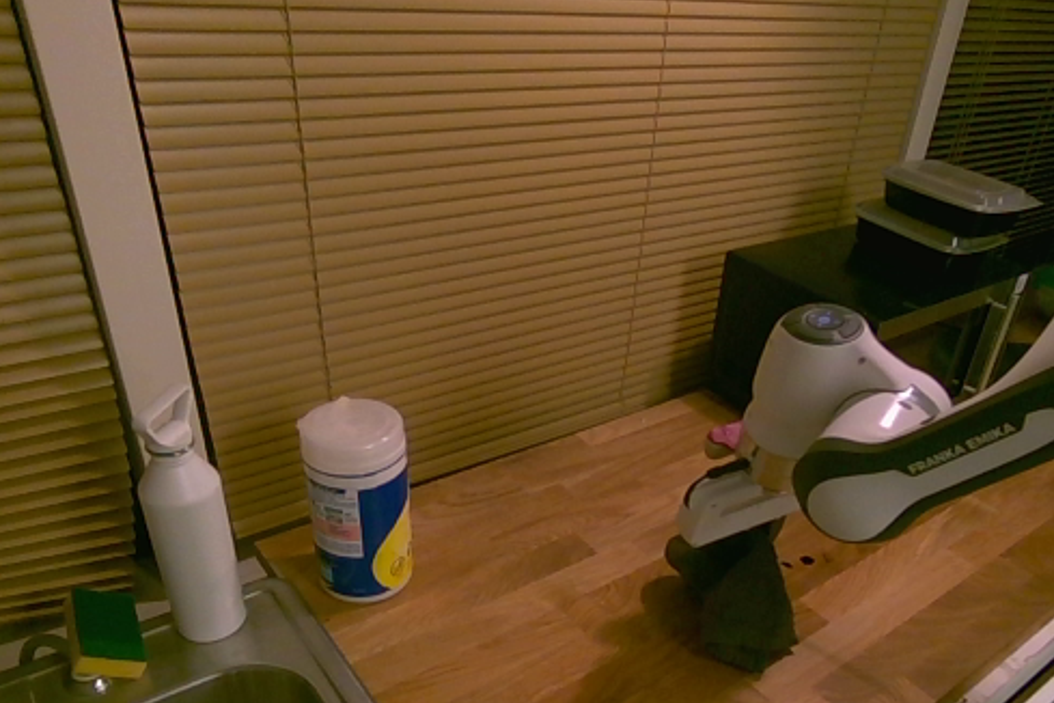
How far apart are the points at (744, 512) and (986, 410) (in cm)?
31.4
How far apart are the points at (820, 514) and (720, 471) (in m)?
0.148
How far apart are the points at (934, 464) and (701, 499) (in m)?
0.257
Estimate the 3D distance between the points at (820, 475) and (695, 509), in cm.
18.8
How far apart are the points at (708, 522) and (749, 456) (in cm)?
7.9
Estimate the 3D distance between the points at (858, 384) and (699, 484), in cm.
17.8
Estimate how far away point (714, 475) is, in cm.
82.9
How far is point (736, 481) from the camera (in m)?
0.846
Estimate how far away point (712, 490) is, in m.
0.839
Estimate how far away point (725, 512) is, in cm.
86.4
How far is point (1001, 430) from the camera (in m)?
0.597
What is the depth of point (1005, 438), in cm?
60.0
